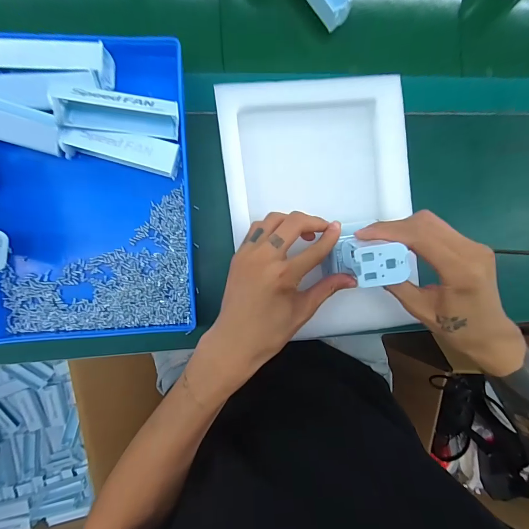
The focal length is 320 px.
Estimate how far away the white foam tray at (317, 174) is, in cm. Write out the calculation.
Opposite edges: (310, 80), (310, 339)
Actual size ≈ 27.1 cm
Size in pixels = 339 - 80 = 259 px
Distance = focal length · actual size / size in pixels = 320 · 27.1 / 259 = 33.5 cm
